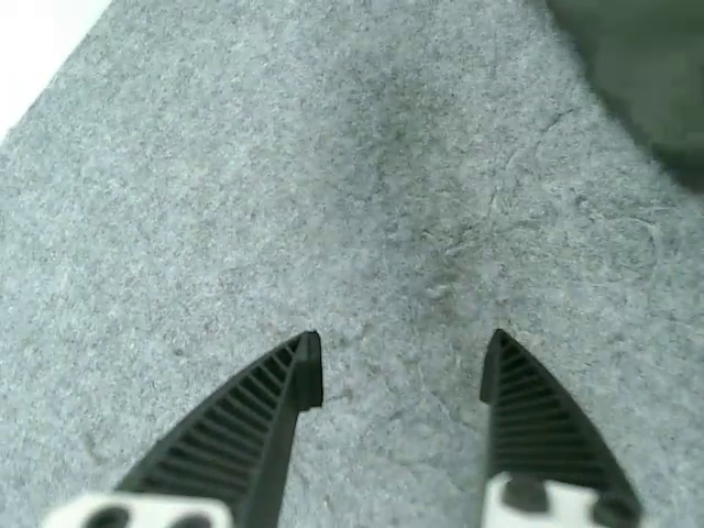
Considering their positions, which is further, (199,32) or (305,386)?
(199,32)

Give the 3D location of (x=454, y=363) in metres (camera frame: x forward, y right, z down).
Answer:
(0.290, 0.061, 0.058)

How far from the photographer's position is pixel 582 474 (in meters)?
0.082

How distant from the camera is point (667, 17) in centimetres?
26.5

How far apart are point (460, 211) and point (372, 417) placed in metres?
0.134

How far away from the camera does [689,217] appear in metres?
0.271

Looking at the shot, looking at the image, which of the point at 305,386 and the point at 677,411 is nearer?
the point at 305,386

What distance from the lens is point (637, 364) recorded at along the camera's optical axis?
0.270 m

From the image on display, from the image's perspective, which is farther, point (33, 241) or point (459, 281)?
point (33, 241)

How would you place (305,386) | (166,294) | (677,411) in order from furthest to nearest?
(166,294), (677,411), (305,386)

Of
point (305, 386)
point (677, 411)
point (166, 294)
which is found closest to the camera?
point (305, 386)

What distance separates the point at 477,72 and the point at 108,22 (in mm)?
270

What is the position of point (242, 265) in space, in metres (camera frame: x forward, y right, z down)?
(0.324, -0.070, 0.000)

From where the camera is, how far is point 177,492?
0.081 metres

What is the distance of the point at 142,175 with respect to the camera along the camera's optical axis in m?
0.347

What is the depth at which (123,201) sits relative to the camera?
1.142 ft

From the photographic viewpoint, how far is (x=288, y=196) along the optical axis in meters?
0.322

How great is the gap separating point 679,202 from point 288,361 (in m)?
0.253

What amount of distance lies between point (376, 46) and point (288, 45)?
60 mm

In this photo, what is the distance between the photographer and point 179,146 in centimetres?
34.3

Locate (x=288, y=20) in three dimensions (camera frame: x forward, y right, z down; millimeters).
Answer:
(334, -41, -164)

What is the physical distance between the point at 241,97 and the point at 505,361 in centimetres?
28.0

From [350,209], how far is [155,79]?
17.2 centimetres
